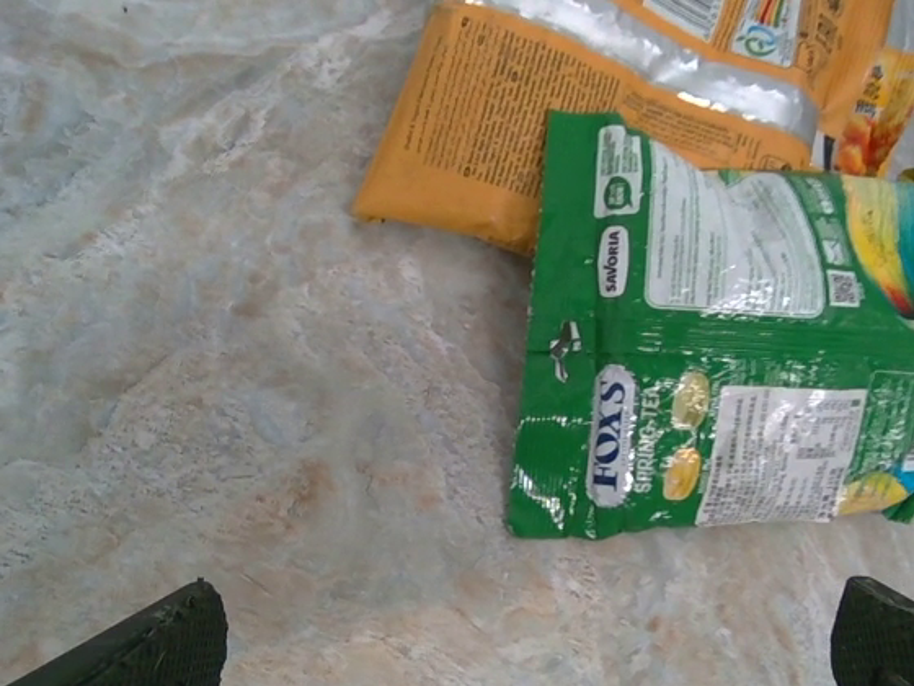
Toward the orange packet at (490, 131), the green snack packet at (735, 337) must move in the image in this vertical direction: up.
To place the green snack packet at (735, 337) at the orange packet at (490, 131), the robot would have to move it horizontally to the left in the image.
